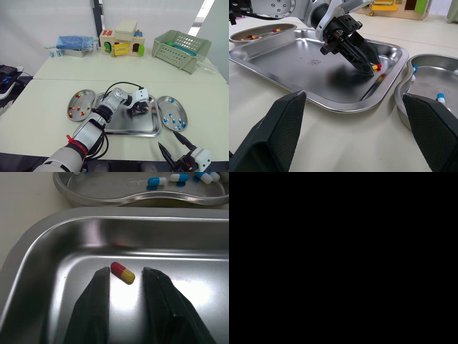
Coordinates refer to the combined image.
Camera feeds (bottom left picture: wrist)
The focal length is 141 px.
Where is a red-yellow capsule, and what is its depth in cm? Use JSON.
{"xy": [122, 272], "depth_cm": 9.7}
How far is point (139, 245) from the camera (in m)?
0.109
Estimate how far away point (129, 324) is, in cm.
8.7
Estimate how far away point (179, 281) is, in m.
0.101
